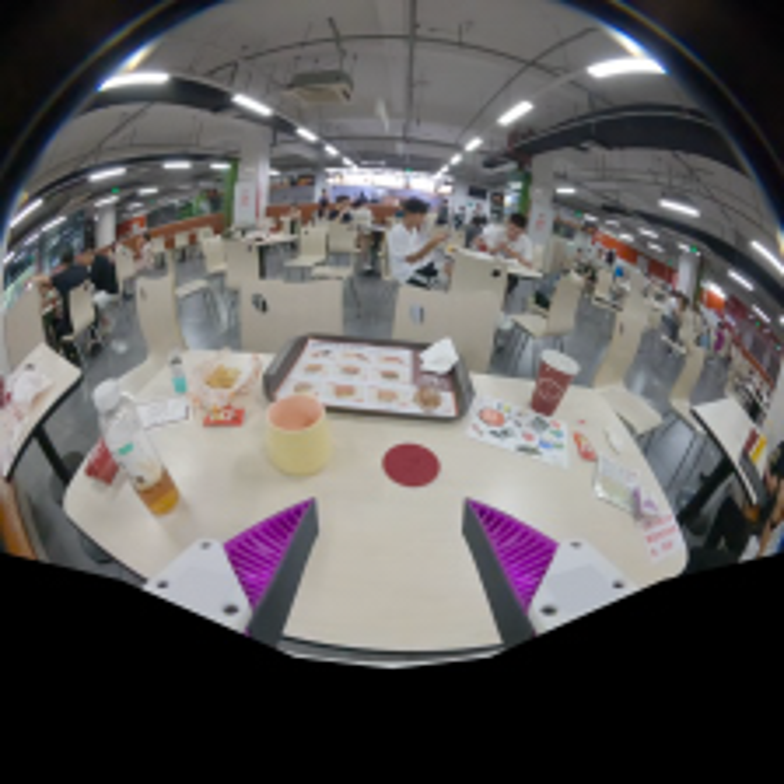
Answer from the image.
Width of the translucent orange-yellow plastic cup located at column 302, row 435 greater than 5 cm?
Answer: yes
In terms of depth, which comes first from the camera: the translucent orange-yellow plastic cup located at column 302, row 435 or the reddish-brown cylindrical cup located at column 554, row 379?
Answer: the translucent orange-yellow plastic cup
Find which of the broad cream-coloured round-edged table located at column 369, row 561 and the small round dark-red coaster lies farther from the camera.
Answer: the small round dark-red coaster
